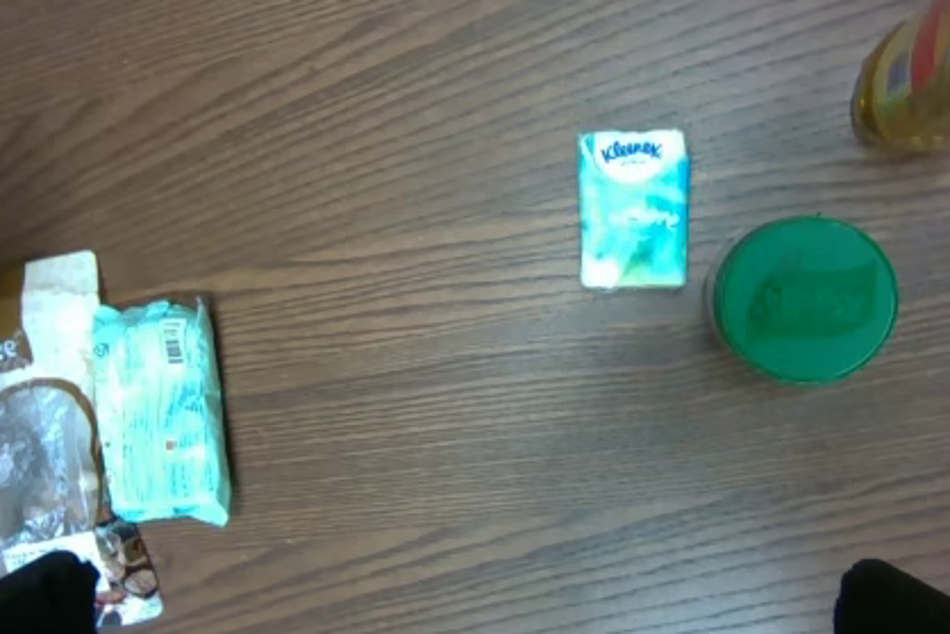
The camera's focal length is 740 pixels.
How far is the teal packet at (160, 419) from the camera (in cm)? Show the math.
Real size ≈ 12.0 cm
Endpoints: (151, 306), (168, 517)
Apparent size = √((168 - 151)² + (517 - 306)²) = 212 px
Distance from the camera = focal length · real size / apparent size = 740 · 12.0 / 212 = 41.9 cm
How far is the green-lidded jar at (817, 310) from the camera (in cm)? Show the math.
Real size ≈ 6.6 cm
Endpoints: (743, 236), (866, 360)
Apparent size = √((866 - 743)² + (360 - 236)²) = 175 px
Distance from the camera = focal length · real size / apparent size = 740 · 6.6 / 175 = 27.9 cm
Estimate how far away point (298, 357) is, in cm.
42.3
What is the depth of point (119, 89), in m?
0.44
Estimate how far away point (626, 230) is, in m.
0.35
